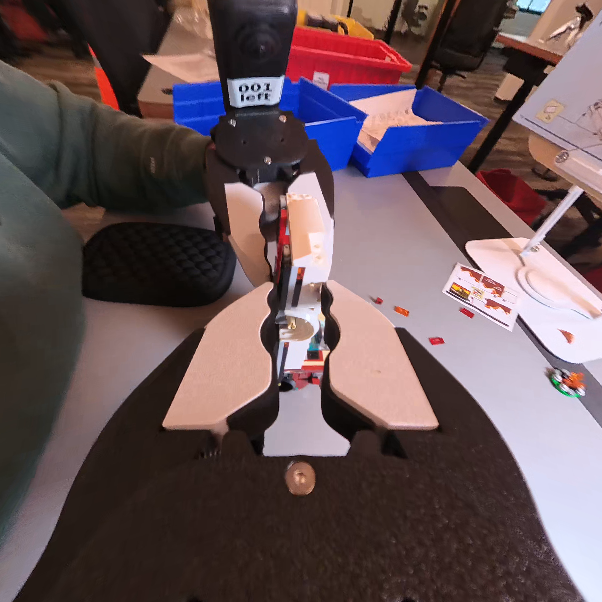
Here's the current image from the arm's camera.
> i need the depth for the point at (154,200)
Report lengths in centimetres.
34.0 centimeters
> What is the depth value of the point at (521,451)? Report lengths in centimetres.
25.2 centimeters
> How far away does the point at (284,152) sit from the point where this was shot? Report lengths in centimetres.
19.5 centimeters
> The point at (143,469) vs the point at (531,297): is the first one nearer the camera? Write 1 for yes and 0 for no.
1
> camera to the point at (205,98) distance pls
Report lengths in centimetres.
47.5 centimeters
